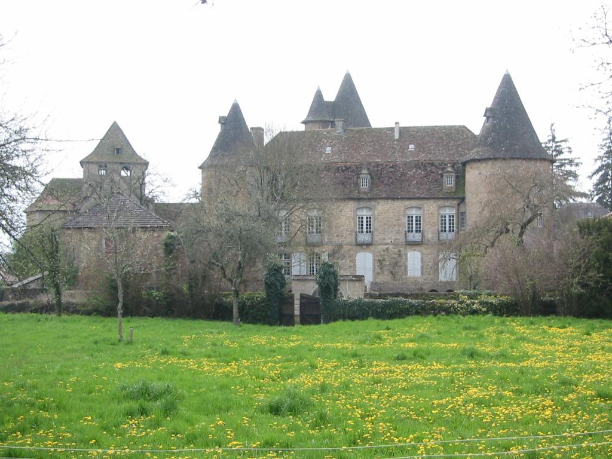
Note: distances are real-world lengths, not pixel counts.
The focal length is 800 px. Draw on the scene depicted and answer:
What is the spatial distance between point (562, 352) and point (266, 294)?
1608cm

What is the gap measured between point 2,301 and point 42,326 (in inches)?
399

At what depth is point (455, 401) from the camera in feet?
36.9

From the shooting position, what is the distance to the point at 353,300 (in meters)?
28.8

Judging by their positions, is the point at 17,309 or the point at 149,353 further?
the point at 17,309

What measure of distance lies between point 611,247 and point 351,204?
24198 millimetres

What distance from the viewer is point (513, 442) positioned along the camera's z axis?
29.3 feet

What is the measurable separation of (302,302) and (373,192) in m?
19.2

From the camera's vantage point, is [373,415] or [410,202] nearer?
[373,415]

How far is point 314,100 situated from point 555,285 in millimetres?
38356

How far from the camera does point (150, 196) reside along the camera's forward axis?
5356 cm

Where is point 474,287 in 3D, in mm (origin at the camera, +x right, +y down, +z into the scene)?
(7557, 2582, 35656)

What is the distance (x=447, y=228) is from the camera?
159 ft

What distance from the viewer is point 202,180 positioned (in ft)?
162

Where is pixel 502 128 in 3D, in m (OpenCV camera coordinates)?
(11.18, -5.77, 45.34)

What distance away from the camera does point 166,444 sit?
932 cm

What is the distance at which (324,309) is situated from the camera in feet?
97.5

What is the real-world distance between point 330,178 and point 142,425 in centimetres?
3952

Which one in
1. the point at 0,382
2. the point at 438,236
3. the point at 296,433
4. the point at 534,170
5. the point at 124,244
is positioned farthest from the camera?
the point at 438,236

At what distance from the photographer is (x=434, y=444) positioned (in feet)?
29.2

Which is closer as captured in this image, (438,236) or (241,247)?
(241,247)

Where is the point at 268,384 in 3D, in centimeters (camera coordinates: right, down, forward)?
(-63, 256, 1313)

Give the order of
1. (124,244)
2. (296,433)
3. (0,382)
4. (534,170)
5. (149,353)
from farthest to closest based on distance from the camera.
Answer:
(534,170) > (124,244) > (149,353) > (0,382) > (296,433)
